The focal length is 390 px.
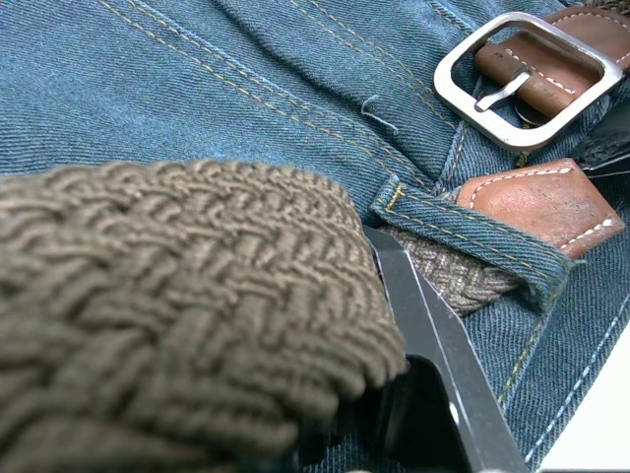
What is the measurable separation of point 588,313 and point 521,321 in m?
0.031

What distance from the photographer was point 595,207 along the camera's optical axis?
0.319 feet

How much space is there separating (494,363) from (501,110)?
2.91 inches

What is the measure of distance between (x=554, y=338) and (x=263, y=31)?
0.388 feet

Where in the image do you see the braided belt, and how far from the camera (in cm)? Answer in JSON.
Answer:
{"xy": [177, 297], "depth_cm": 4.8}

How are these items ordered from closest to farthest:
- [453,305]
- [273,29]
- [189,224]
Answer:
1. [189,224]
2. [453,305]
3. [273,29]

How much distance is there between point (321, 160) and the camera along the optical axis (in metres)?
0.101

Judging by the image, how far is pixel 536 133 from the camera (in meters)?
0.108

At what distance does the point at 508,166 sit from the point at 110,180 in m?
0.099

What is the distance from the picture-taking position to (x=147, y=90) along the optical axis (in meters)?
0.103

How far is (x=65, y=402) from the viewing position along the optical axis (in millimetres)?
39

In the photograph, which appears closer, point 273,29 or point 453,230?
point 453,230

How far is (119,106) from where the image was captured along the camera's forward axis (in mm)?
99

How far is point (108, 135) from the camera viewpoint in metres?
0.095

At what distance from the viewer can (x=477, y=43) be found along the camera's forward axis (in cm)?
11.9

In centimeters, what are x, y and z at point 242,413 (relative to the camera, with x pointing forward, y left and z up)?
(4.6, 0.8, -2.2)

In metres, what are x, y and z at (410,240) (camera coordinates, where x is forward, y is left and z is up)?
(0.092, -0.023, -0.002)
